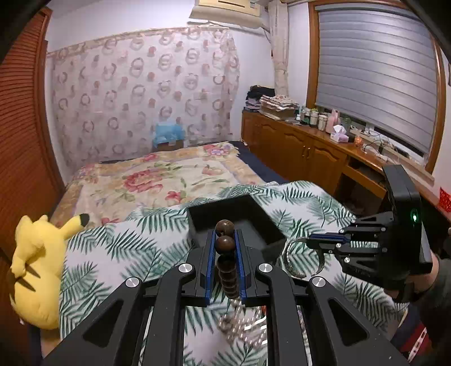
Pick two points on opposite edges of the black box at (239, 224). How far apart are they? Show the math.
Actual span ≈ 16.8 cm
Endpoints: (187, 212), (283, 234)
Span in the image = √((283 - 187)² + (234 - 212)²) = 98 px
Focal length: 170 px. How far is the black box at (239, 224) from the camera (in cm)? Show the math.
Distance from the camera = focal length × actual span / span in the image = 170 × 16.8 / 98 = 29.1 cm
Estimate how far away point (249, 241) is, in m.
0.31
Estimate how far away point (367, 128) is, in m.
1.15
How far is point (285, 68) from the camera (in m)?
1.64
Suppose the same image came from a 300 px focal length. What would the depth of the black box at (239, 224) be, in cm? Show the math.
Distance from the camera = focal length × actual span / span in the image = 300 × 16.8 / 98 = 51.4 cm
